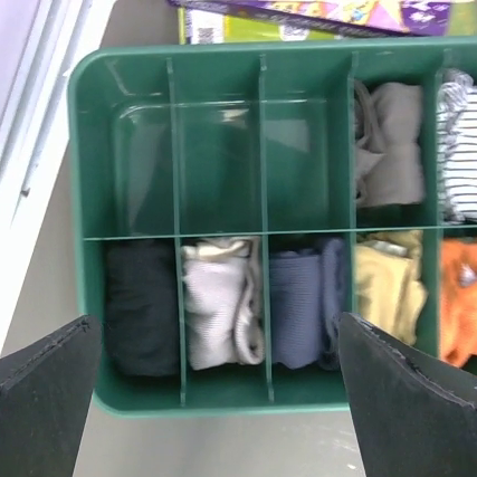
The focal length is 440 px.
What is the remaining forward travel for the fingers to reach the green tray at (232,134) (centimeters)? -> 22.8 cm
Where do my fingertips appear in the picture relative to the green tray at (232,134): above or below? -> below
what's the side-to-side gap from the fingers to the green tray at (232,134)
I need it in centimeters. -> right: 1.1 cm
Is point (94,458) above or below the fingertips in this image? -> below
